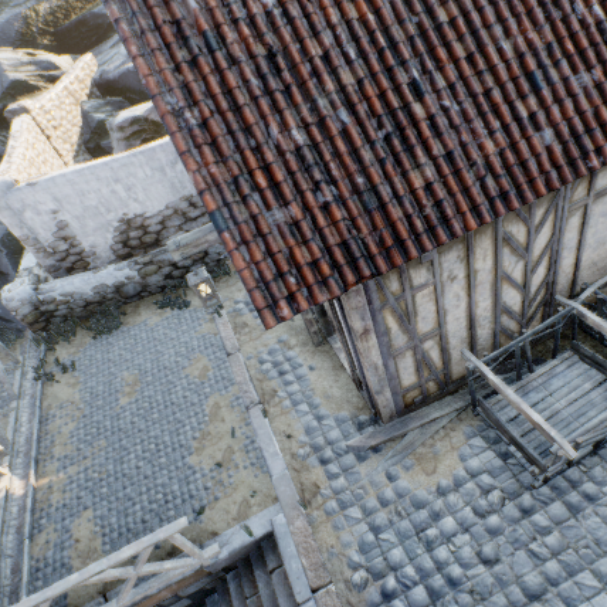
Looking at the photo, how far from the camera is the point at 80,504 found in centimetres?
746

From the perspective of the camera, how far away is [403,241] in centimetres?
482

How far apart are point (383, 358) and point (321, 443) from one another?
6.51 ft

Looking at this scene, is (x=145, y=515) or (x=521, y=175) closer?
(x=521, y=175)

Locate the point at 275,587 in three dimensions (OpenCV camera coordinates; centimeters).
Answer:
(-34, 370, 576)

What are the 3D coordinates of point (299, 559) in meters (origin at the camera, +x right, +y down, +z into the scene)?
(-0.03, 3.31, 5.71)

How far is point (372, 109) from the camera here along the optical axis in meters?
5.00

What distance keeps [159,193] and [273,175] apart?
612 centimetres

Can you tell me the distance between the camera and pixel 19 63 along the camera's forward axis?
1732 cm

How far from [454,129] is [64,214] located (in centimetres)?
843

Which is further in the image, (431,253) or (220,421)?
(220,421)

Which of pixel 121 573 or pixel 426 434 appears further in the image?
pixel 426 434

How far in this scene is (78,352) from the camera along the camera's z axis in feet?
34.1

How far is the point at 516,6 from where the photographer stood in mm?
5181

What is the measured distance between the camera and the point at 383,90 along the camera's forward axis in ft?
16.4

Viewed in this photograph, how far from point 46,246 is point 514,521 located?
1046 cm

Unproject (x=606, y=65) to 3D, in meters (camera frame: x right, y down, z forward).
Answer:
(3.57, -2.78, 5.16)

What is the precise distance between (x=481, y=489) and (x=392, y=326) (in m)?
2.49

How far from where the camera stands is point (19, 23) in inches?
787

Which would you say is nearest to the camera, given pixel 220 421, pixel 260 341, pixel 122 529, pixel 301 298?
pixel 301 298

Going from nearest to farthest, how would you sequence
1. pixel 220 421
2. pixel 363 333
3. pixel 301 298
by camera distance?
1. pixel 301 298
2. pixel 363 333
3. pixel 220 421

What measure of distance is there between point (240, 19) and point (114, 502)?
6.92 meters

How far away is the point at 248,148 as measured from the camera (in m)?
4.89
